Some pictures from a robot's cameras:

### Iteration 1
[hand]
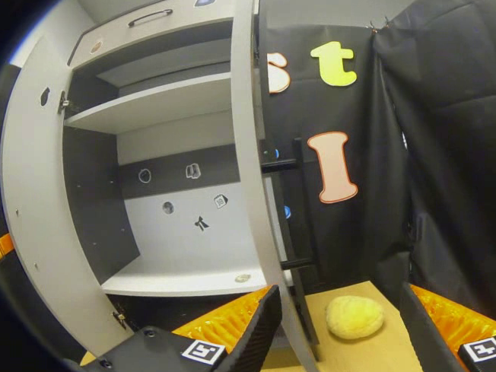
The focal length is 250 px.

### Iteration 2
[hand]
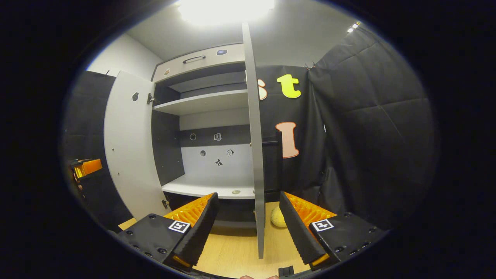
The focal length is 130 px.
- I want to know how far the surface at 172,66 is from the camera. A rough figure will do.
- Roughly 39 centimetres from the viewpoint.
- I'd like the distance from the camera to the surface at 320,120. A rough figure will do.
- About 94 centimetres.
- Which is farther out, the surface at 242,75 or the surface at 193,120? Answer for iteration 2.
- The surface at 193,120 is deeper.
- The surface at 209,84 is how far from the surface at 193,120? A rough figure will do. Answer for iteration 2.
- Estimated: 26 centimetres.
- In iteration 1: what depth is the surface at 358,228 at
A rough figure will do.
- That's 94 centimetres.
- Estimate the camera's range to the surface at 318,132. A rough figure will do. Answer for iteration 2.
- Roughly 94 centimetres from the viewpoint.
